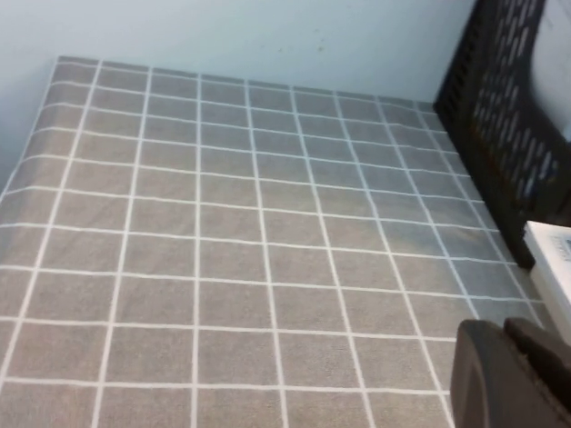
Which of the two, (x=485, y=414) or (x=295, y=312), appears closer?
(x=485, y=414)

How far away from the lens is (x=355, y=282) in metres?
0.40

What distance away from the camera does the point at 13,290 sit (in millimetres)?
336

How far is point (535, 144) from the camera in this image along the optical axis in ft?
1.53

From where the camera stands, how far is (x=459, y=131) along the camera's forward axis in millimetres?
599

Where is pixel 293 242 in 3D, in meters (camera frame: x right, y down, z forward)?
(0.006, 0.022, 0.424)

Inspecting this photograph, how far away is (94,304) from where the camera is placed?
0.34 metres

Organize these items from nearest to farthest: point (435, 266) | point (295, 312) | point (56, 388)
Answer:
point (56, 388)
point (295, 312)
point (435, 266)

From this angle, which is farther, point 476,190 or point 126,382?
point 476,190

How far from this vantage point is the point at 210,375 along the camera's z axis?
316mm

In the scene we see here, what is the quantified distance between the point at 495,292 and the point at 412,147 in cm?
20.5

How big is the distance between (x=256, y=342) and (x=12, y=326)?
0.14m

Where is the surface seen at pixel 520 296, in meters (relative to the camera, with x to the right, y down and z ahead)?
(0.182, 0.064, 0.429)

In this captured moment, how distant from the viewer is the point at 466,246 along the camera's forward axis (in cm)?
46.6

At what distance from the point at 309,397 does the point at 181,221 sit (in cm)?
17.0

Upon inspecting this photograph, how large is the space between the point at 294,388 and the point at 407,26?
1.430 feet

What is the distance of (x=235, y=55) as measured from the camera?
607 mm
